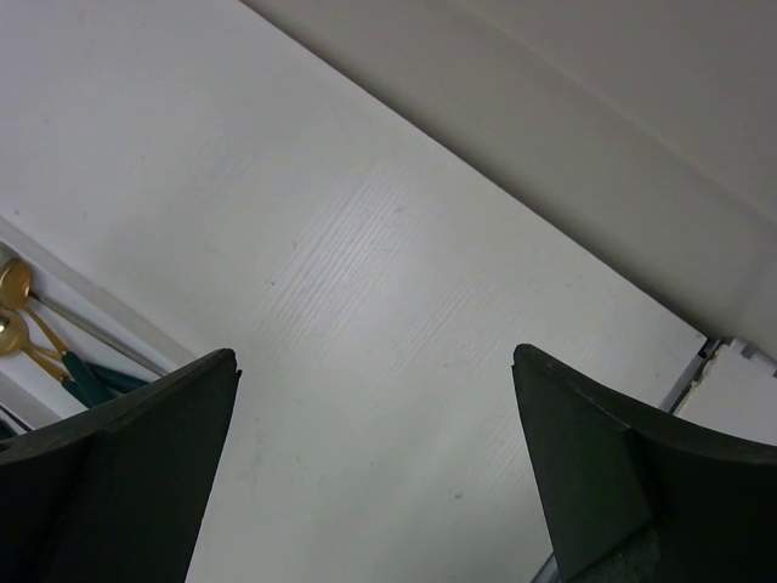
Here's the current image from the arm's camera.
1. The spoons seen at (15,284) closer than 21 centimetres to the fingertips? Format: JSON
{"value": false}
